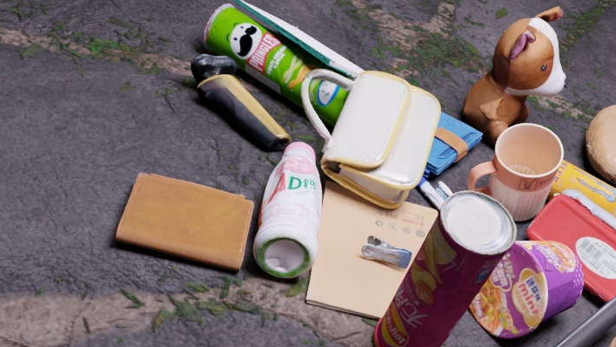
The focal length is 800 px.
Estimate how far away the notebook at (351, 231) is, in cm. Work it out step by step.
Opposite edges: (404, 202), (375, 319)
True size ≈ 14.1 cm
Apparent size = √((404 - 375)² + (319 - 202)²) = 121 px
Distance from the camera = focal length × true size / apparent size = 800 × 14.1 / 121 = 93.2 cm
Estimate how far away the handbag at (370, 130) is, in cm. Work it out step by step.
Opposite edges: (379, 71), (380, 207)
True size ≈ 16.8 cm
Apparent size = √((380 - 379)² + (207 - 71)²) = 136 px
Distance from the camera = focal length × true size / apparent size = 800 × 16.8 / 136 = 98.8 cm
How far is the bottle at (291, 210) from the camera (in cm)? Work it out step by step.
Opposite edges: (296, 141), (282, 278)
True size ≈ 15.5 cm
Apparent size = √((296 - 282)² + (278 - 141)²) = 138 px
Distance from the camera = focal length × true size / apparent size = 800 × 15.5 / 138 = 89.9 cm
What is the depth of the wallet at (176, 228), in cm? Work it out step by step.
Opposite edges: (124, 208), (247, 239)
True size ≈ 13.7 cm
Apparent size = √((247 - 124)² + (239 - 208)²) = 127 px
Distance from the camera = focal length × true size / apparent size = 800 × 13.7 / 127 = 86.3 cm
